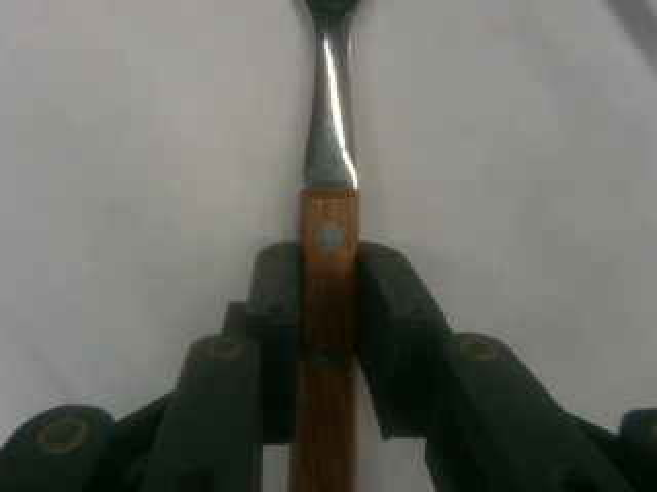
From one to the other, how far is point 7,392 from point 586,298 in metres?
0.148

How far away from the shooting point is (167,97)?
0.352 ft

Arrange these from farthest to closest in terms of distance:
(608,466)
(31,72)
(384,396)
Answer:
1. (31,72)
2. (384,396)
3. (608,466)

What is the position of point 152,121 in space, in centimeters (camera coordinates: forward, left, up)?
(10.7, 4.4, 3.1)

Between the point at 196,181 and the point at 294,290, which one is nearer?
the point at 294,290

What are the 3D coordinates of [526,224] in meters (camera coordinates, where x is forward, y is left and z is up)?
(0.115, -0.049, 0.005)

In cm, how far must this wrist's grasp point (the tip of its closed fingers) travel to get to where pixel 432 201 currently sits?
3.2

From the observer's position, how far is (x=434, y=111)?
4.43 inches

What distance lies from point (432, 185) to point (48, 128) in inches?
3.81

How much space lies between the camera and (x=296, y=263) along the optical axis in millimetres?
85

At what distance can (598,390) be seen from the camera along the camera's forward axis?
4.64 inches

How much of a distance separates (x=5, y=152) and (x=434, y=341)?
110 millimetres

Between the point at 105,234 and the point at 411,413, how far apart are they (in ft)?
0.270

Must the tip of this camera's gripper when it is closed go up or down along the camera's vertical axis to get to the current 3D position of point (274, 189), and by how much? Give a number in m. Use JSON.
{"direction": "up", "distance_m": 0.021}

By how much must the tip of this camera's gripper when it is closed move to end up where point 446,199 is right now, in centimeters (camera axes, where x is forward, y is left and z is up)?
(0.1, -3.1, 1.8)

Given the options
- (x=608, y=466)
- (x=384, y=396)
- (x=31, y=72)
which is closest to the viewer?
(x=608, y=466)

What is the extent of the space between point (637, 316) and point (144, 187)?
0.127 metres

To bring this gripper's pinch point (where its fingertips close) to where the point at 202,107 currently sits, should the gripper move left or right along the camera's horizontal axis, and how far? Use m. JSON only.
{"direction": "left", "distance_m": 0.029}

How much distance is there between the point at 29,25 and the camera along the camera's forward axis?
0.104 m

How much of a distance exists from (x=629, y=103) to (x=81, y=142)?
136mm

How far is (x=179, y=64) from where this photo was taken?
10.7 cm

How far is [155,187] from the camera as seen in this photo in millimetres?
108

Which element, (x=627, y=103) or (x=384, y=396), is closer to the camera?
(x=384, y=396)

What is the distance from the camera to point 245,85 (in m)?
0.109

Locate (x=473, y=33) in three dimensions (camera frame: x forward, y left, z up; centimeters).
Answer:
(11.3, -3.5, 5.2)

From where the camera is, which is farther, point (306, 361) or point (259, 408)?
point (306, 361)

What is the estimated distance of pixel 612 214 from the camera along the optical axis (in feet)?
0.383
